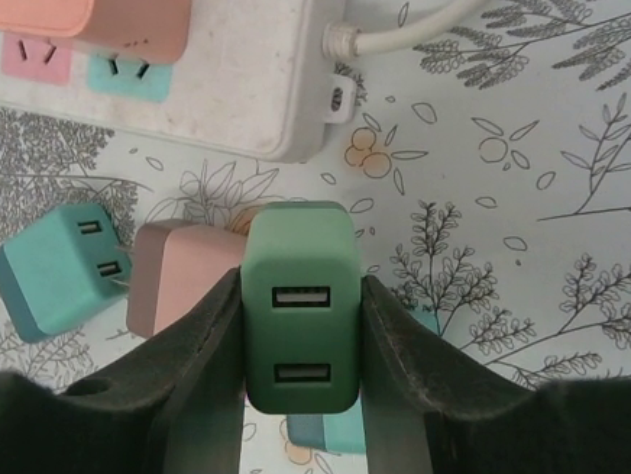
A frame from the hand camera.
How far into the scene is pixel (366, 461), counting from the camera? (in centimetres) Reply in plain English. Depth: 10.0 centimeters.
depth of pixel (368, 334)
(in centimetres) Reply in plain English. 11.0 centimeters, roughly.
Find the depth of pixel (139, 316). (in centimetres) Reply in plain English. It's 19.8 centimeters away.
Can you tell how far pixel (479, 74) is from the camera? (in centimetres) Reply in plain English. Looks like 17.2 centimeters.
